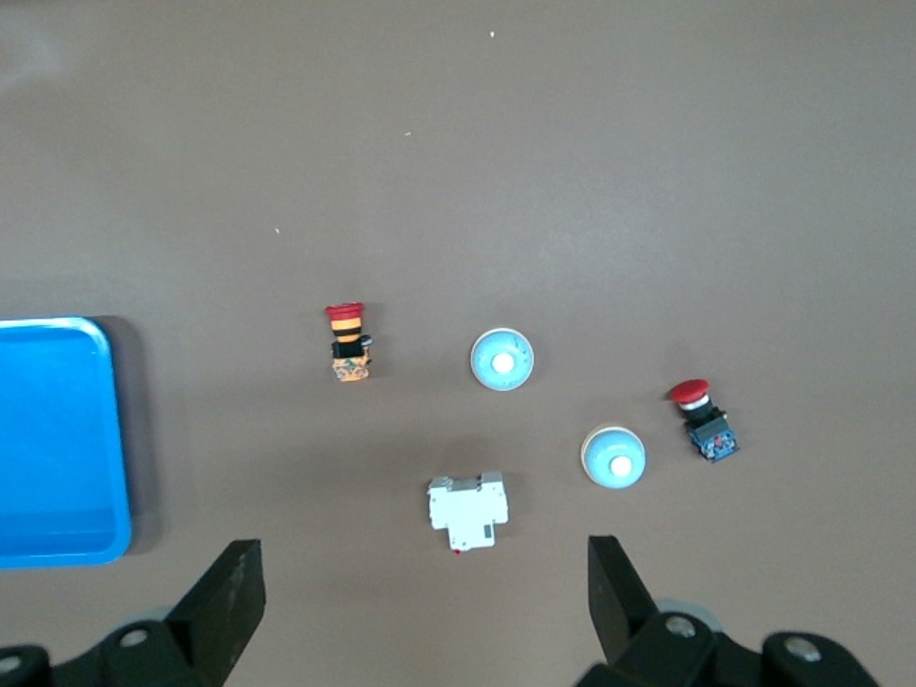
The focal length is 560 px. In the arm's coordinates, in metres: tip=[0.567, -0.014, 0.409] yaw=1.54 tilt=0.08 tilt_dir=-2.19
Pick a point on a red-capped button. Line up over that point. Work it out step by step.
Red-capped button: pixel (689, 392)
Where the gripper would land: (472, 373)
Error right in the picture: about 0.215 m
Error up in the picture: about -0.016 m
Picture right, in the arm's axes = (cos(yaw), sin(yaw)) = (cos(1.54), sin(1.54)) = (0.031, 1.000)
Picture up, in the arm's axes = (-sin(yaw), cos(yaw)) = (-1.000, 0.031)
Move = error right * picture right + error up * picture up = 0.215 * (0.031, 1.000) + (-0.016) * (-1.000, 0.031) = (0.023, 0.215) m
Goal = tip + move = (0.567, -0.014) + (0.023, 0.215) = (0.590, 0.201) m
Distance to move = sqrt(0.023^2 + 0.215^2) = 0.216 m
Already lined up (within 0.02 m)? 0.216 >= 0.02, so no
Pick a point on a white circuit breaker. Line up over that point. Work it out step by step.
White circuit breaker: pixel (468, 507)
Where the gripper would land: (472, 373)
Error right in the picture: about -0.004 m
Error up in the picture: about -0.131 m
Picture right, in the arm's axes = (cos(yaw), sin(yaw)) = (cos(1.54), sin(1.54)) = (0.031, 1.000)
Picture up, in the arm's axes = (-sin(yaw), cos(yaw)) = (-1.000, 0.031)
Move = error right * picture right + error up * picture up = -0.004 * (0.031, 1.000) + (-0.131) * (-1.000, 0.031) = (0.131, -0.008) m
Goal = tip + move = (0.567, -0.014) + (0.131, -0.008) = (0.698, -0.022) m
Distance to move = sqrt(0.131^2 + (-0.008)^2) = 0.131 m
Already lined up (within 0.02 m)? 0.131 >= 0.02, so no
